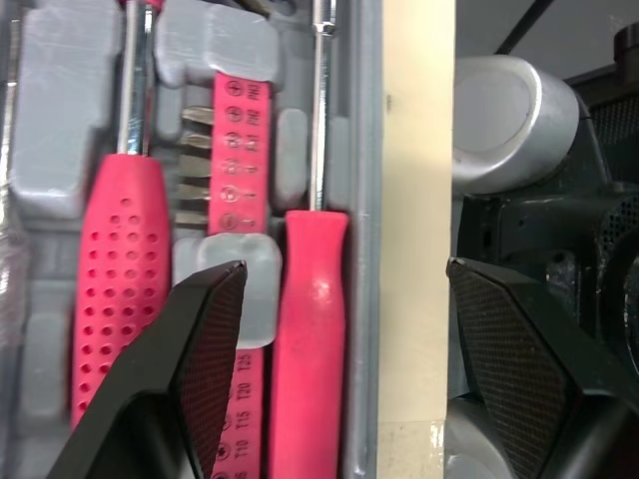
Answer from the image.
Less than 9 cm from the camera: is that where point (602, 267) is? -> no
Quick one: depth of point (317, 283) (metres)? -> approximately 0.114 m
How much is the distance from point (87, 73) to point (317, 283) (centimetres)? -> approximately 8.4 cm
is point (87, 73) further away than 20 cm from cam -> no
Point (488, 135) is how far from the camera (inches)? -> approximately 10.1 in
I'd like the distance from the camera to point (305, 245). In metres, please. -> approximately 0.115 m
